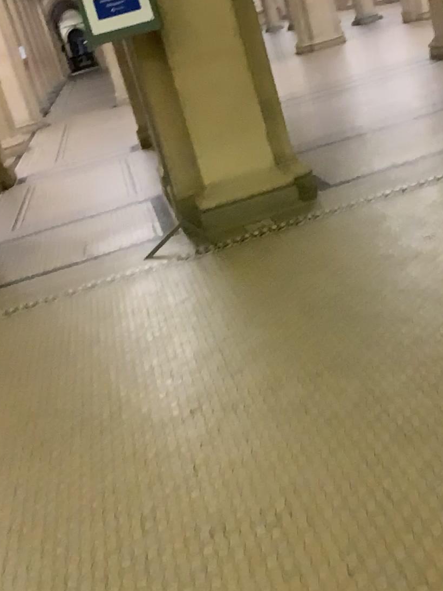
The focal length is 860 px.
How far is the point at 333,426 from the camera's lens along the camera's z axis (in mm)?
2941

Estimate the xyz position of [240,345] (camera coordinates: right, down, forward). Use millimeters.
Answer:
(84, 220, 3849)

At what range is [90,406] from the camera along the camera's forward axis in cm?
368

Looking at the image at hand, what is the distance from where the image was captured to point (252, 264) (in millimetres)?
4920

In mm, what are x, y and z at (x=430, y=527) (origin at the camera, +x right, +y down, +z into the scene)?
(550, 608, 2296)

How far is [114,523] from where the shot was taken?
9.06ft

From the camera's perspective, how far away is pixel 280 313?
4086mm

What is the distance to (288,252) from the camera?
4934 millimetres

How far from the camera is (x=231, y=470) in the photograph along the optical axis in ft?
9.37

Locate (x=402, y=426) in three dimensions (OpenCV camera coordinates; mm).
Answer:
(586, 424, 2809)

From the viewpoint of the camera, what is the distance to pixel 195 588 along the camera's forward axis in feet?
7.71

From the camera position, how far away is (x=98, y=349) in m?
4.30
